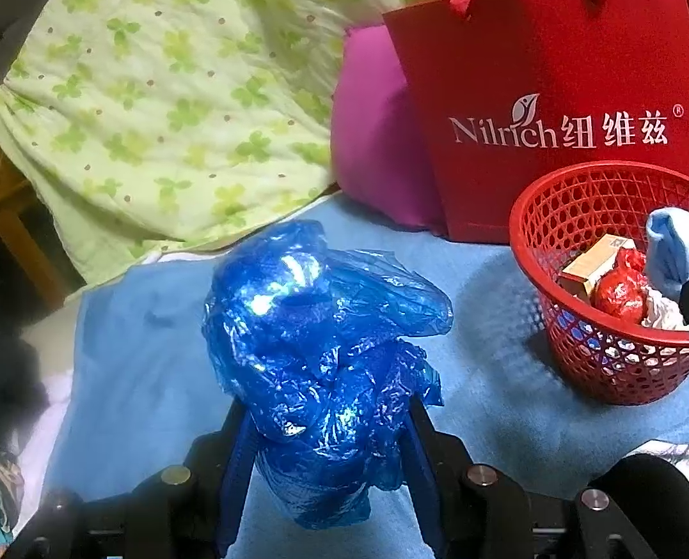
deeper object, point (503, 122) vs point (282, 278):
point (503, 122)
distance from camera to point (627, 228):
34.1 cm
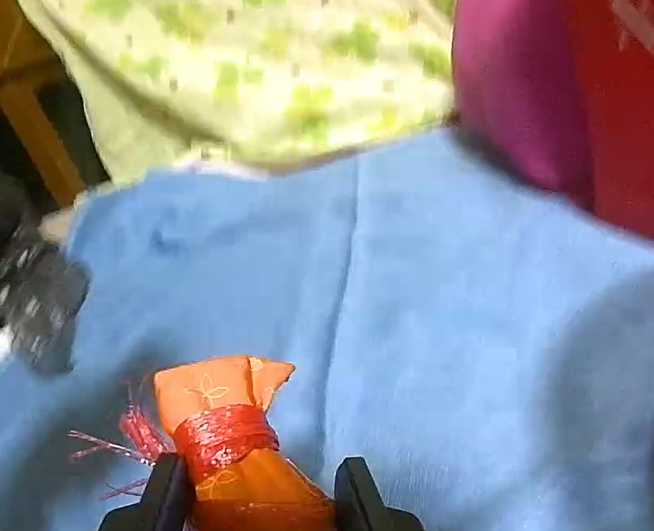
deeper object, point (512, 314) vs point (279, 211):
point (279, 211)
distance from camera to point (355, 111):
85.4 cm
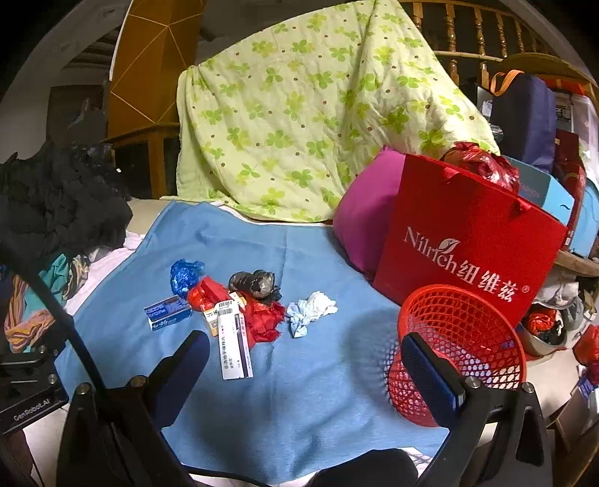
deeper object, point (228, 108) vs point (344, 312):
point (228, 108)
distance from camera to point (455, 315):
32.6 cm
